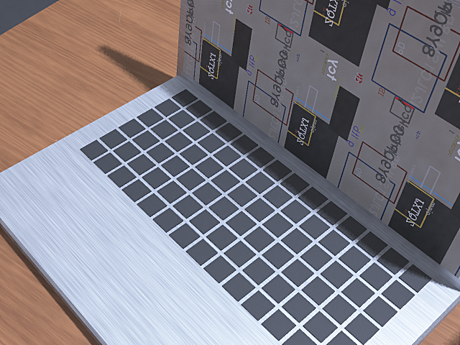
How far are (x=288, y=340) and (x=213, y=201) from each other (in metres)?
0.124

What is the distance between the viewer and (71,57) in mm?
609

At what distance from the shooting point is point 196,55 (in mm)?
541

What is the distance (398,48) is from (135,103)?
0.814ft

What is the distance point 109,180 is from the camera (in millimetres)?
490

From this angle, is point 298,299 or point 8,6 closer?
point 298,299

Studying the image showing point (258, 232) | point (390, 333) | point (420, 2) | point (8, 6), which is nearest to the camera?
point (420, 2)

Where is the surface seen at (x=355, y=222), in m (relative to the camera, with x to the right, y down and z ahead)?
(0.092, 0.037, 0.466)

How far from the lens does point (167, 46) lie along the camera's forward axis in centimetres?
62.3

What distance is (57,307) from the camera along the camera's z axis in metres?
0.430

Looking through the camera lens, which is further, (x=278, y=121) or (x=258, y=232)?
(x=278, y=121)

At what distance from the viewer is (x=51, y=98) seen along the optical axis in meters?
0.569

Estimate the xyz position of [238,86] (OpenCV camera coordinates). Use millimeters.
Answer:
(7, -70, 516)

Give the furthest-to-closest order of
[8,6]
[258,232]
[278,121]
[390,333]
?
1. [8,6]
2. [278,121]
3. [258,232]
4. [390,333]

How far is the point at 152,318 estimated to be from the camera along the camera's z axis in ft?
1.351

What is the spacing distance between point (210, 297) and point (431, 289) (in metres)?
0.150

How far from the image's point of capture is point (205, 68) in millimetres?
538

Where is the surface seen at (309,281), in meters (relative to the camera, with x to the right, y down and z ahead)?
(0.054, 0.074, 0.433)

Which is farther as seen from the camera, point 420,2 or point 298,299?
point 298,299

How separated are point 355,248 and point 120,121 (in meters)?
0.222

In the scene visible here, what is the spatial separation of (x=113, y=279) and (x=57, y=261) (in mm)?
43

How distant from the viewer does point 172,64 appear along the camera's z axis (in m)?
0.605
